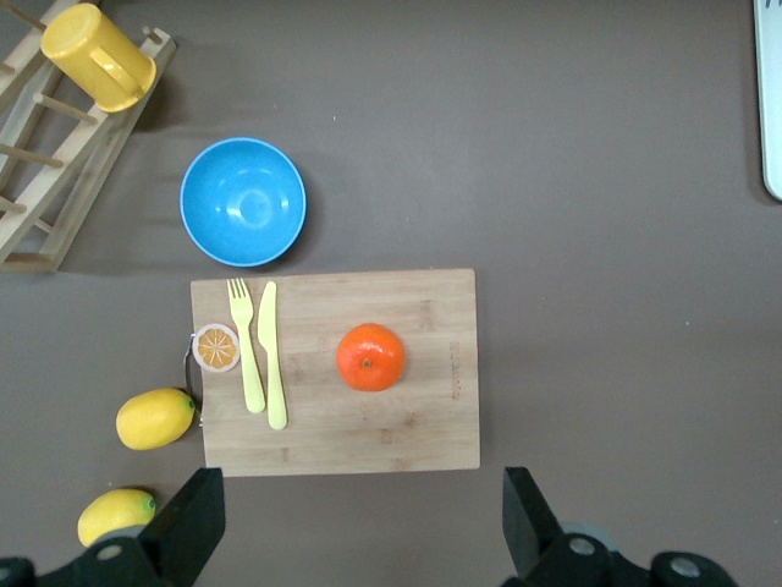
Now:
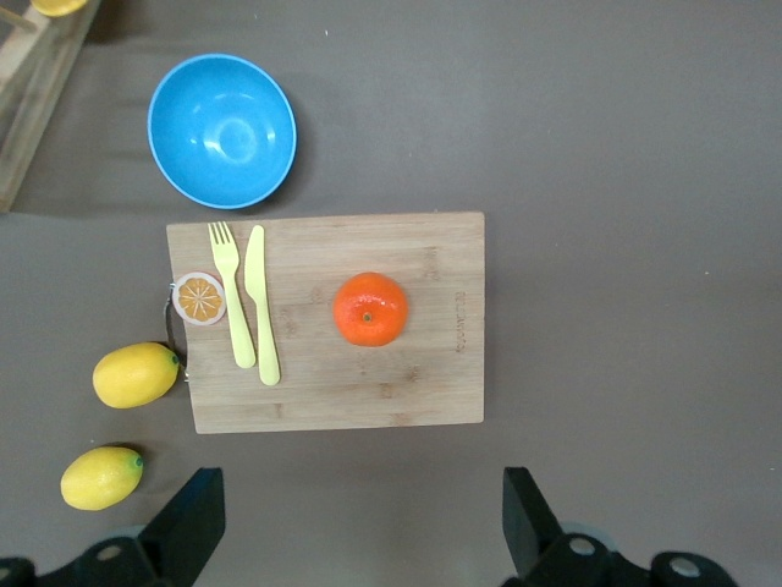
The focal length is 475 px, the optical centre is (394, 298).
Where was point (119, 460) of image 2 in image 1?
[133, 501]
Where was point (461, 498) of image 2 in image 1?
[461, 547]
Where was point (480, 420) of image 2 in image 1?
[477, 465]
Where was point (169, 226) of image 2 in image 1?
[193, 283]
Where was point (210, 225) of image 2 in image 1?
[229, 281]
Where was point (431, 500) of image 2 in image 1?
[432, 549]
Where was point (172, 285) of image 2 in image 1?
[193, 335]
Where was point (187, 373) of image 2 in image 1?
[202, 418]
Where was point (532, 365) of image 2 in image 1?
[525, 412]
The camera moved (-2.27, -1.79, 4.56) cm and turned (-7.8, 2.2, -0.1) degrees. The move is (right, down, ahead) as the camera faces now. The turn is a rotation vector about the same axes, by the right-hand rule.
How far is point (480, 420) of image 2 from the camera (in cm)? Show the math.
In image 1: (477, 465)
Lens distortion: small
With the camera's turn undone = (477, 465) rotated by (7.8, -2.2, 0.1) degrees = (455, 395)
Disparity in x = 455 - 480 = -25 px
Pixels from centre = 455 - 394 = 61 px
Depth = (focal length * move right - pixels from centre * move ahead) / disparity = (475 * (-2.27) - 61 * 4.56) / (-25) = (-1078.25 - 278.16) / (-25) = -1356.41 / (-25) = 54.3 cm
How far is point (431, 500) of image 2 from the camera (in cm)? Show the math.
In image 1: (432, 549)
Lens distortion: small
With the camera's turn undone = (432, 549) rotated by (7.8, -2.2, 0.1) degrees = (412, 471)
Disparity in y = 471 - 500 = -29 px
Pixels from centre = 471 - 298 = 173 px
Depth = (focal length * move down - pixels from centre * move ahead) / disparity = (475 * (-1.79) - 173 * 4.56) / (-29) = (-850.25 - 788.88) / (-29) = -1639.13 / (-29) = 56.5 cm
